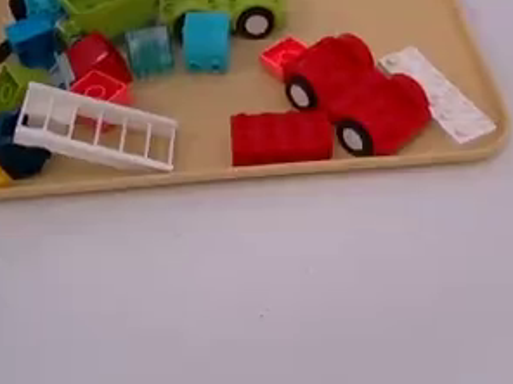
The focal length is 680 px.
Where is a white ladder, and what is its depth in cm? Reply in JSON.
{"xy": [94, 127], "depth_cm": 44.1}
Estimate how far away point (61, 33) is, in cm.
50.2
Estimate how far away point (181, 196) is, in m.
0.431
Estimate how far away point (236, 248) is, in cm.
40.5
